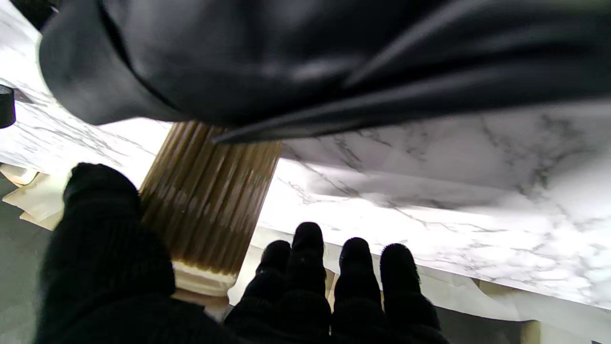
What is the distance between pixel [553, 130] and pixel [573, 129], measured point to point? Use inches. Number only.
0.2
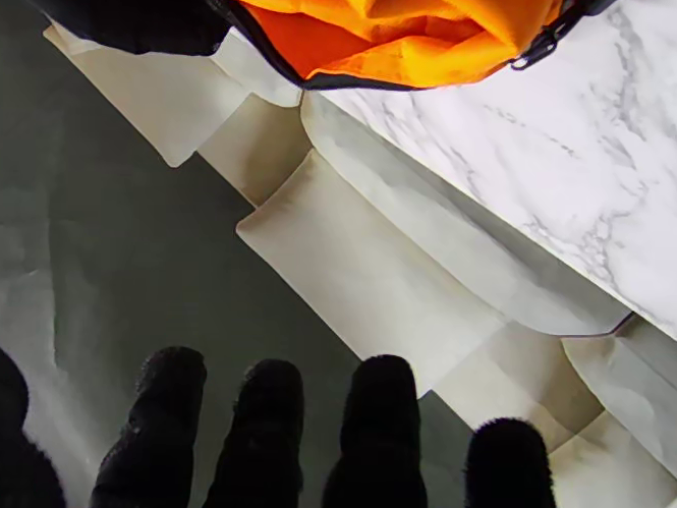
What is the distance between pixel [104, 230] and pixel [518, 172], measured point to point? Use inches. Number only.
21.1
